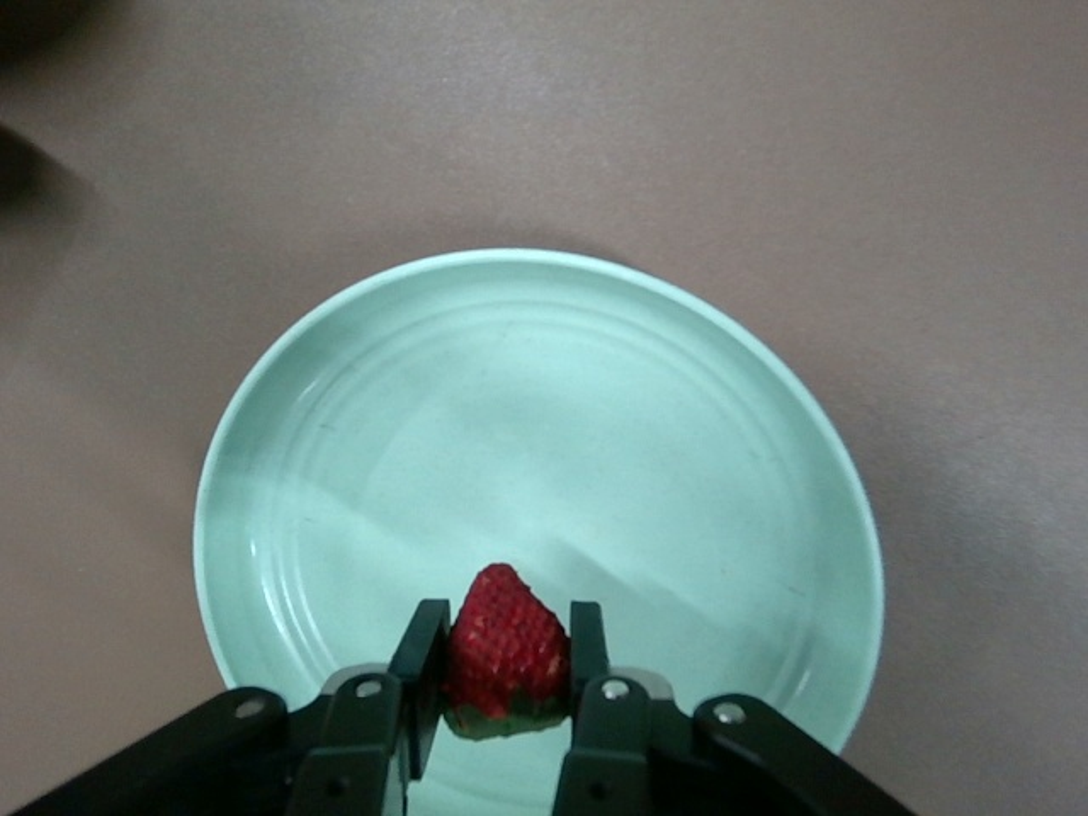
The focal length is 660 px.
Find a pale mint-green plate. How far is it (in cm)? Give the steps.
Pixel: (553, 415)
Opposite edges: (206, 462), (869, 514)
Apparent span = sqrt((869 - 206)**2 + (514 - 462)**2) = 665 px
Real span ~ 18.4 cm
Distance = focal length * real span / apparent span = 660 * 18.4 / 665 = 18.3 cm
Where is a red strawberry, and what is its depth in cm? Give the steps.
Pixel: (507, 650)
Opposite edges: (506, 565), (506, 735)
Apparent span = 735 - 565 = 170 px
Real span ~ 3.7 cm
Distance = focal length * real span / apparent span = 660 * 3.7 / 170 = 14.4 cm
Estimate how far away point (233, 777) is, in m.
0.102
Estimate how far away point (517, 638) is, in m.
0.139
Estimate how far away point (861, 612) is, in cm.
17.7
